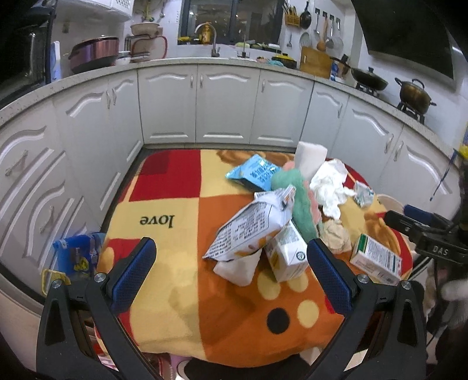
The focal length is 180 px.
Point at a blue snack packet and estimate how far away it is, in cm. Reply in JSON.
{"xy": [254, 172], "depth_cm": 30.9}
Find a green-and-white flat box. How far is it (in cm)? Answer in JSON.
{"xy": [376, 260], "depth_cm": 18.9}
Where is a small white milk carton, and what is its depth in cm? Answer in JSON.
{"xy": [287, 257], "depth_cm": 17.2}
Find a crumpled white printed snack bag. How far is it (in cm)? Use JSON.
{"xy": [248, 231], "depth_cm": 15.5}
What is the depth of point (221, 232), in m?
0.200
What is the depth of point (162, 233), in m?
0.240
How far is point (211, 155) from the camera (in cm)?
41.0
